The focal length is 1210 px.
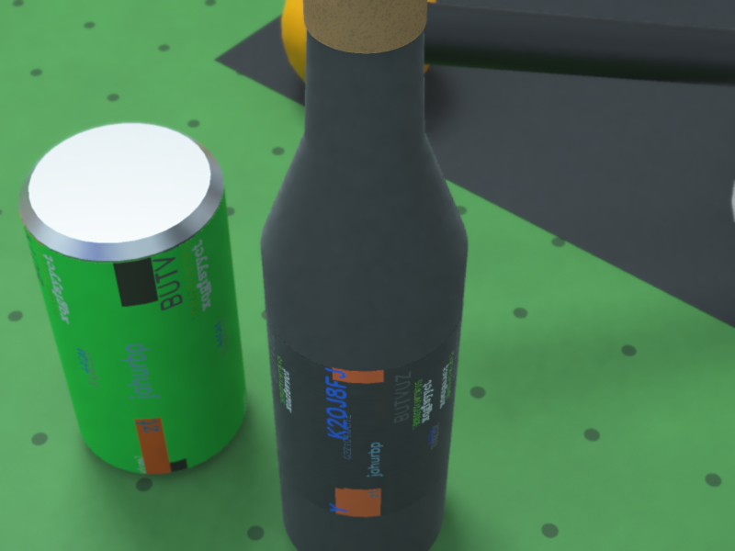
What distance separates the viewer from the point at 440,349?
0.354 metres

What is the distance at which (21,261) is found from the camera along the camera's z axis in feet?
1.762

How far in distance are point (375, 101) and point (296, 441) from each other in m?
0.132

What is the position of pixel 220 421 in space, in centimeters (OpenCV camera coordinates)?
(-5.5, 5.4, 45.0)

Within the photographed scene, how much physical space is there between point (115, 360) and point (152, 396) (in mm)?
22

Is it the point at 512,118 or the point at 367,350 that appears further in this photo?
the point at 512,118

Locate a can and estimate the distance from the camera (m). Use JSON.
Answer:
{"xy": [140, 293], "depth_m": 0.383}

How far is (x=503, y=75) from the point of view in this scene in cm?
63.3

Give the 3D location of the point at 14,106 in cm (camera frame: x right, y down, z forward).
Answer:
(-17.9, -8.6, 61.4)

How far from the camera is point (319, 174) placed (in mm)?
315

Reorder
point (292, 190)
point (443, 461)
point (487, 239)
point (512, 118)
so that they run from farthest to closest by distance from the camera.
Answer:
1. point (512, 118)
2. point (487, 239)
3. point (443, 461)
4. point (292, 190)

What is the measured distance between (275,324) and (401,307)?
0.044 metres

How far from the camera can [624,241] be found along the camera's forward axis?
547 millimetres

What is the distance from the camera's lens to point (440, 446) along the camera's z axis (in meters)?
0.394

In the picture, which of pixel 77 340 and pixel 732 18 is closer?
pixel 77 340

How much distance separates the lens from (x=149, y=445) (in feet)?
1.444

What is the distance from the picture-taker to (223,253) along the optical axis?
40.4 cm

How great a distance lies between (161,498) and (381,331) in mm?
158
